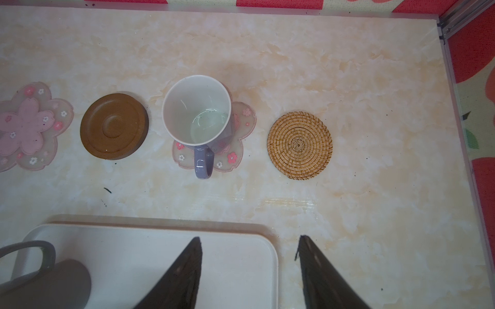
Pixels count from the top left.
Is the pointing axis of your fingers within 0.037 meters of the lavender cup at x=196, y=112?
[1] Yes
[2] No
[2] No
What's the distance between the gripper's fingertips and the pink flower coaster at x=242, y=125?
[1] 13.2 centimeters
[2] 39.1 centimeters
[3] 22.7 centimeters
[3] 22.7 centimeters
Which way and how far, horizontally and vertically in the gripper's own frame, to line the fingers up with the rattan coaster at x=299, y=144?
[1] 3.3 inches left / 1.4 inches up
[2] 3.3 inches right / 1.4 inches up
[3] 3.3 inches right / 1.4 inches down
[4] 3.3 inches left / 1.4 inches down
[3] 3.3 inches right / 1.4 inches down
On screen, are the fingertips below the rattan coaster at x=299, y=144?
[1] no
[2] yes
[2] yes
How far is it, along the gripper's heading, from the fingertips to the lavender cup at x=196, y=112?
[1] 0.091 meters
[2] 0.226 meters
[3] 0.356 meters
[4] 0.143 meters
[2] 0.226 meters
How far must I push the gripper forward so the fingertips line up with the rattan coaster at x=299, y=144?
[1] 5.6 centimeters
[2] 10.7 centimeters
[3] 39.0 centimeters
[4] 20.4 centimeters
[4] 20.4 centimeters
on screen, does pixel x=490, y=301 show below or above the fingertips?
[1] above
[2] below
[2] below
